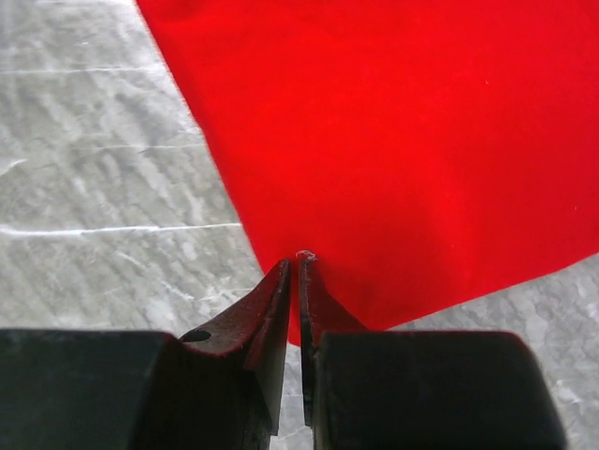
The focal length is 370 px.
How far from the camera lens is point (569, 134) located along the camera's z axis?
5.71 inches

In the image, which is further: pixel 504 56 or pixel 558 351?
pixel 558 351

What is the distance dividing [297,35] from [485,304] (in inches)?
5.94

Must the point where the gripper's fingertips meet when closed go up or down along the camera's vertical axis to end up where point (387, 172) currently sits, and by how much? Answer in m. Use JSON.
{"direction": "up", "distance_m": 0.039}

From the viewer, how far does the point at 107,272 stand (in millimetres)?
195

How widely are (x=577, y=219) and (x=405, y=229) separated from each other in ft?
0.239

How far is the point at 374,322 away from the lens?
164 millimetres

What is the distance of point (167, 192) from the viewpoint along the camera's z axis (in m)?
0.181

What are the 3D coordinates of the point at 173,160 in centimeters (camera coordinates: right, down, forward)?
(-6.4, -3.0, 17.7)

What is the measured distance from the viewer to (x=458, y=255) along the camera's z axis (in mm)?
156

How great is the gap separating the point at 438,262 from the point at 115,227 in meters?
0.158

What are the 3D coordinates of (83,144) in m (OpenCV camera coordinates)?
(-0.109, -0.038, 0.179)

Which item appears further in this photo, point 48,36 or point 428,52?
point 48,36

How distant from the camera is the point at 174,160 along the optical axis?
177 mm

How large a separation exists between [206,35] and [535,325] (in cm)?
20.3

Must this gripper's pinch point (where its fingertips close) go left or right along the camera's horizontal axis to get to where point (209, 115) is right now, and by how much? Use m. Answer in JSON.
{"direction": "left", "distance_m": 0.037}

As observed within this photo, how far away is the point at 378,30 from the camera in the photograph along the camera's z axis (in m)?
0.142

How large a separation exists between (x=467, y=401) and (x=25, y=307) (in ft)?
0.811

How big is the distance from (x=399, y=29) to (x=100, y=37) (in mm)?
132

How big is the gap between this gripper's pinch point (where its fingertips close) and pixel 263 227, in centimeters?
2.6

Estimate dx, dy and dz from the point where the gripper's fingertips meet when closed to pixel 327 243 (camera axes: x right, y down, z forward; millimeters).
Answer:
(14, -10, 10)

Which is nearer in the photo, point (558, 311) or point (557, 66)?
point (557, 66)

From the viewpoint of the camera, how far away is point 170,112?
0.562 ft

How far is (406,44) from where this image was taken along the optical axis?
142 mm

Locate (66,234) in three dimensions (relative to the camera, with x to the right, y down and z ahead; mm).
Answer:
(-126, 6, 192)
